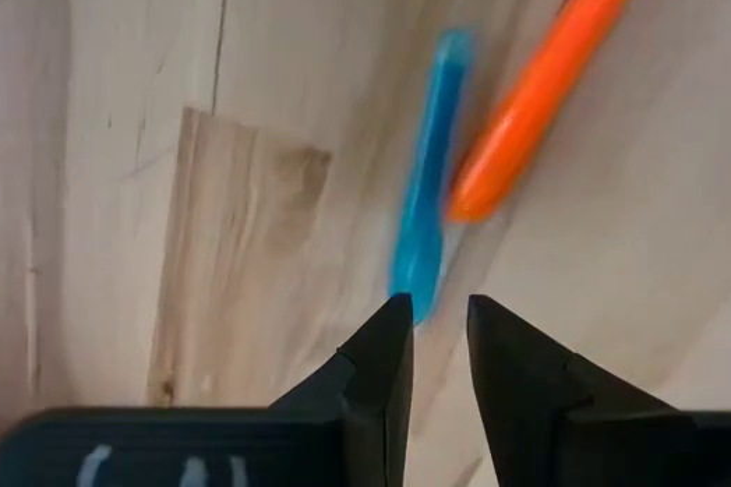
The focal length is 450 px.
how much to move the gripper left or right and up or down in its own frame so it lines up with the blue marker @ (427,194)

left by 0.004 meters, up by 0.023 meters

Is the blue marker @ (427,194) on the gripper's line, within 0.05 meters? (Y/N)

Y

